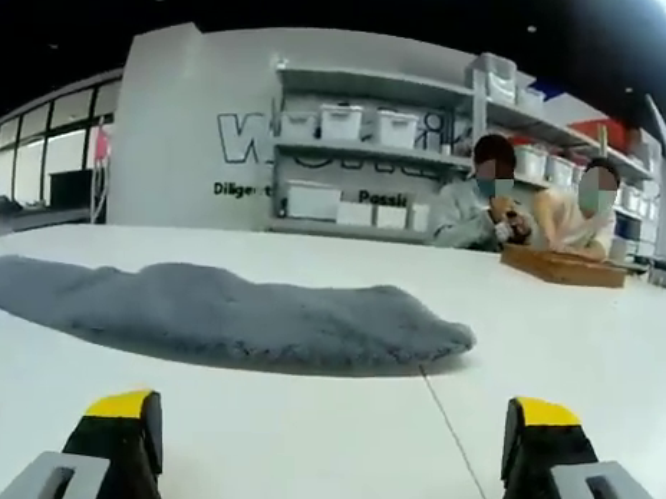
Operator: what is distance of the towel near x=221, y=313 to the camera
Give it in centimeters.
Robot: 24.9 centimeters.
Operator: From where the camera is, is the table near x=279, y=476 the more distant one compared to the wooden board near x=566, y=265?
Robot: No.
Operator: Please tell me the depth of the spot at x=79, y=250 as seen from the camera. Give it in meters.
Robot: 0.513 meters.
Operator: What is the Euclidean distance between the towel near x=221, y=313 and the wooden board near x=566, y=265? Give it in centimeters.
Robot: 71.2 centimeters.
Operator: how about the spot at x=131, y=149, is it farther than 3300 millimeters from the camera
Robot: No.
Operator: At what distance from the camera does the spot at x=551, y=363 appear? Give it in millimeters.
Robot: 211 millimeters.
